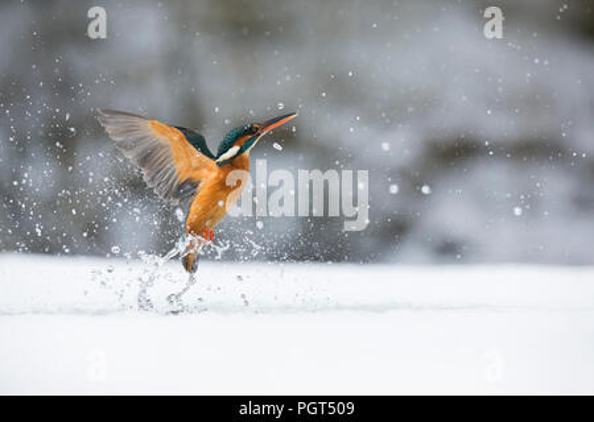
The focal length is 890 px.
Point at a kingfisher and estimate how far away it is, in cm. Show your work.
Position in the image: (188, 168)
Edges: (98, 115), (240, 194)
Size in the image = √((240 − 98)² + (194 − 115)²) = 162 px
Physical size ≈ 9.8 cm
Distance from the camera = focal length × physical size / size in the image = 890 × 9.8 / 162 = 53.8 cm
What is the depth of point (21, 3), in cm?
70.9
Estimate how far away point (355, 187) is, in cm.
75.2
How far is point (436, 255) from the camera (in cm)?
78.1
